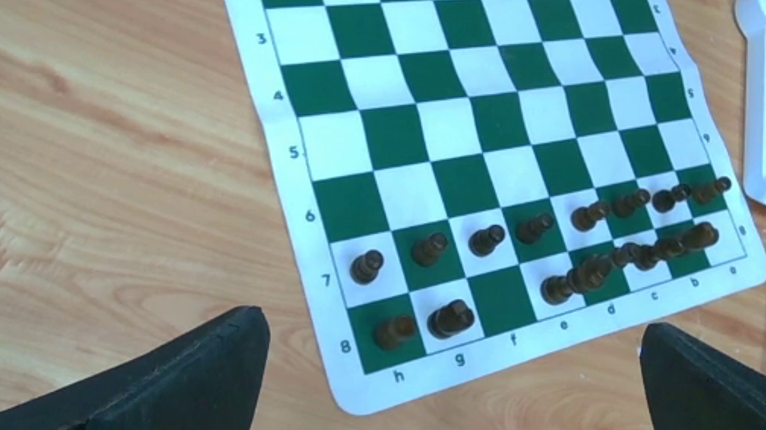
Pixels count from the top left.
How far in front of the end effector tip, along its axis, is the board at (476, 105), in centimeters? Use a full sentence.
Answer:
Moving straight along its axis, the tool tip reaches the level of the board at (476, 105) after 26 centimeters.
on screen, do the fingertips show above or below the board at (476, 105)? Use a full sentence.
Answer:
The fingertips appear below the board at (476, 105) in the image.
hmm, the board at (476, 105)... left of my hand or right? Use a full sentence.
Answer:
From the hand's current position, the board at (476, 105) is to the right.
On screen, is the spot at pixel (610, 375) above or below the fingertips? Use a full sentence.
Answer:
The spot at pixel (610, 375) appears below the fingertips in the picture.
